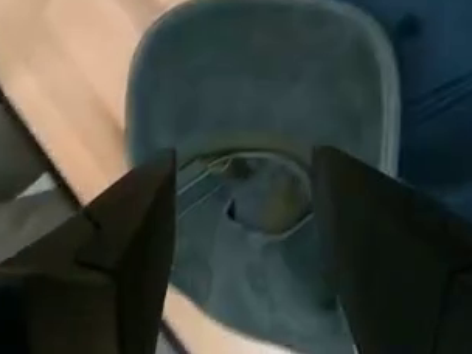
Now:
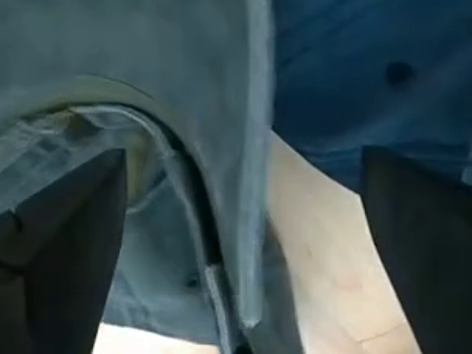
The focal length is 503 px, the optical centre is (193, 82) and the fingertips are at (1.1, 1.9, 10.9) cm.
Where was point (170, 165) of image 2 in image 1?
[314, 205]
